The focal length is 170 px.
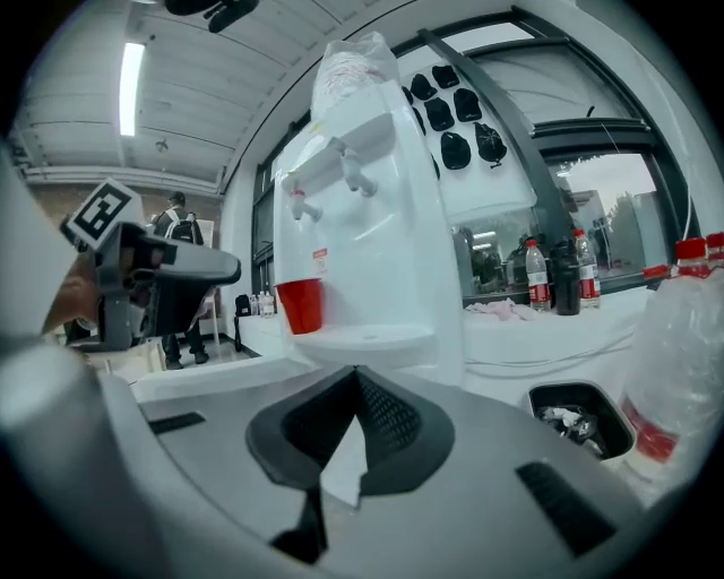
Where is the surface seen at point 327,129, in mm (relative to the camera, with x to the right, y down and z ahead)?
(-58, -266, 228)

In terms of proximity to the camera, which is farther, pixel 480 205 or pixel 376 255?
pixel 480 205

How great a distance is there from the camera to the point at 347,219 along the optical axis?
0.25 metres

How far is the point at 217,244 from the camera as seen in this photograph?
2417 mm

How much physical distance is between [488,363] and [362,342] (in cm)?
40.0

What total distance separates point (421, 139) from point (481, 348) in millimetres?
459

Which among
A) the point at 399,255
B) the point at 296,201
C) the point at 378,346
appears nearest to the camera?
the point at 378,346

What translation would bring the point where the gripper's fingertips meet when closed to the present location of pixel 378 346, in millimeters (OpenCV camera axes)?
(23, 7, 56)

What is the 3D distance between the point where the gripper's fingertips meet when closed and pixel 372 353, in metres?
0.07

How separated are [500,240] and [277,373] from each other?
95.6cm

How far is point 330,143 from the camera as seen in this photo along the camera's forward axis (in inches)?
7.24

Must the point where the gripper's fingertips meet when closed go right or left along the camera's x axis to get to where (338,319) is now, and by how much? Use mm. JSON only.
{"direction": "left", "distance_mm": 28}

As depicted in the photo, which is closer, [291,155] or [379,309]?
[379,309]

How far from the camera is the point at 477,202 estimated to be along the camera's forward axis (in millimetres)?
644

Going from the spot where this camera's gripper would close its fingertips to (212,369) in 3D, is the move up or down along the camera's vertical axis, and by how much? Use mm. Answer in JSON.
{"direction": "down", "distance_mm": 95}

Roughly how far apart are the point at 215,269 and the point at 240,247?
227.5 cm

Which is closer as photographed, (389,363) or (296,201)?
(389,363)

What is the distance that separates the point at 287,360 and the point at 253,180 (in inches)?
110.25

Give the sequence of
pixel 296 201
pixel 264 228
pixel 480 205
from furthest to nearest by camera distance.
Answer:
pixel 264 228 > pixel 480 205 > pixel 296 201

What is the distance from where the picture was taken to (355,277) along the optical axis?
24.2cm

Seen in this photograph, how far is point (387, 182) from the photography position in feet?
0.70

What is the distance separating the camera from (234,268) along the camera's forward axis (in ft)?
0.47

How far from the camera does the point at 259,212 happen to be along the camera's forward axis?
193.4 centimetres

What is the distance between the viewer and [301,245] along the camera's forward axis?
1.004 ft

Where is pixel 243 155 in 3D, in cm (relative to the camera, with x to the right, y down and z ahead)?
(-171.1, -189.6, 183.3)

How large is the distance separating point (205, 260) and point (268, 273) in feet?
6.63

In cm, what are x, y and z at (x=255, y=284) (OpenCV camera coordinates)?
(-134.6, -1.8, 196.4)
